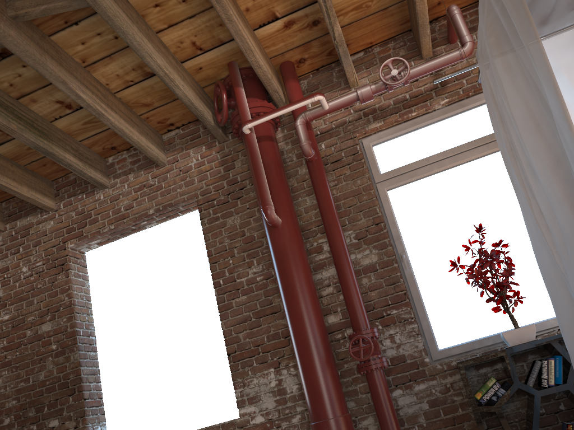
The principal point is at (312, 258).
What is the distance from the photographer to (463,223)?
11.6 ft

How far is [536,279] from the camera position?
10.9 ft

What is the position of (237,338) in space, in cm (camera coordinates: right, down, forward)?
(-56, 61, 372)

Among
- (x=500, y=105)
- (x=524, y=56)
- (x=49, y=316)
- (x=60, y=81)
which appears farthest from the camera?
(x=49, y=316)

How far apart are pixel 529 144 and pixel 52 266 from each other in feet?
13.3

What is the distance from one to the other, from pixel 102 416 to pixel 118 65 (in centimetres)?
278

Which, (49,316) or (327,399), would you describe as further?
(49,316)

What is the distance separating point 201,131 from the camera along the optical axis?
13.9 feet

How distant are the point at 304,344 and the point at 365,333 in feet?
1.35

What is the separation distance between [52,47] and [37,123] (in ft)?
2.49

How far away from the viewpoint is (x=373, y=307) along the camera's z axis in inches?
137

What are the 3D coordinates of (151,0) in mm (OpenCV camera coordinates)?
(-1014, -1619, 3112)

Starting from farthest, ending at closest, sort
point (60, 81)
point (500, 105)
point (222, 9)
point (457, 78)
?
point (457, 78) > point (60, 81) > point (222, 9) > point (500, 105)

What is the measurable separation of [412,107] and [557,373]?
2129 millimetres

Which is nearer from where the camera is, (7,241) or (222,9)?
(222,9)

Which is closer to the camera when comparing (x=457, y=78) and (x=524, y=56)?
(x=524, y=56)

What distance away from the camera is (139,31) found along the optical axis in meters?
3.08

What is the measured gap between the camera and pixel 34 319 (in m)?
4.30

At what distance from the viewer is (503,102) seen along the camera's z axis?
1.95 m

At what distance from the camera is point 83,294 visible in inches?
173

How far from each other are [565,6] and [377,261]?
1.90 meters

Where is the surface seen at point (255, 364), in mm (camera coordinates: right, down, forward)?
(-407, 790, 3643)

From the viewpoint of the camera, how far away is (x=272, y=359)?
11.8 feet
